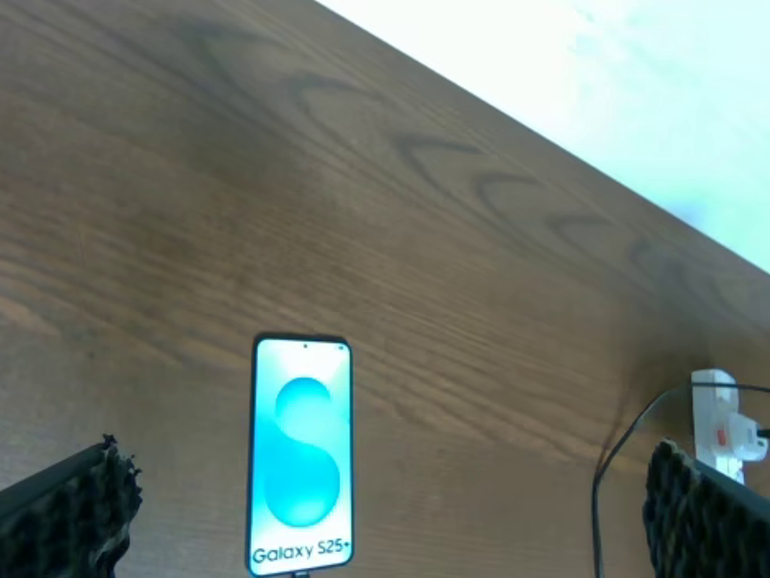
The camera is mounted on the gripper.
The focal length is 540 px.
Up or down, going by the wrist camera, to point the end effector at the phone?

down

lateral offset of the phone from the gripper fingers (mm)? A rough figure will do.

left: 67

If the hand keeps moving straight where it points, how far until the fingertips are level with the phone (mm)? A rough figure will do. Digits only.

199

